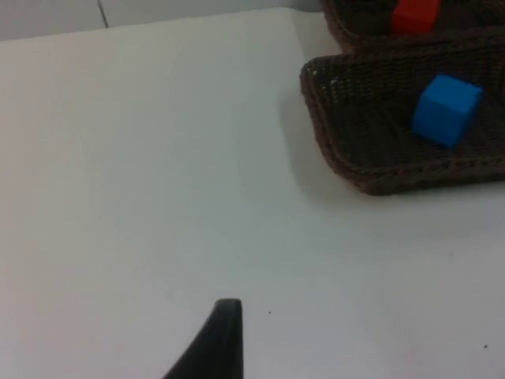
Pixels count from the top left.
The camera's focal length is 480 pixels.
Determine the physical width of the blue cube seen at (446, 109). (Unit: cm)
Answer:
Approx. 5.6 centimetres.
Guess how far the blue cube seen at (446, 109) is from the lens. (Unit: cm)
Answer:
Approx. 50.0 centimetres.
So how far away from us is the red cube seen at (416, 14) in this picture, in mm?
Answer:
Approx. 601 millimetres.
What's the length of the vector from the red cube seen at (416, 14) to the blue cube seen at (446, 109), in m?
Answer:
Approx. 0.169 metres.
